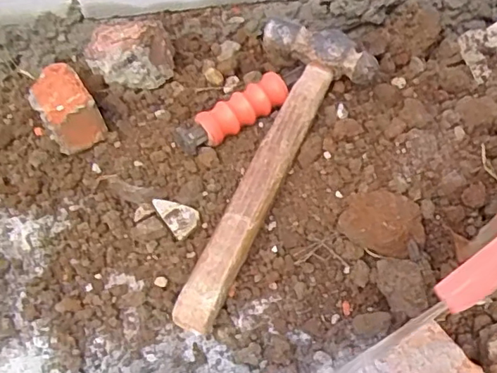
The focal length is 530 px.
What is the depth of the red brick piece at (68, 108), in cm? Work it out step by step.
Endpoints: (43, 68), (91, 147)
Real size ≈ 8.2 cm
Size in the image = √((91 − 43)² + (147 − 68)²) = 92 px
Distance = focal length × real size ÷ size in the image = 530 × 8.2 ÷ 92 = 47.2 cm
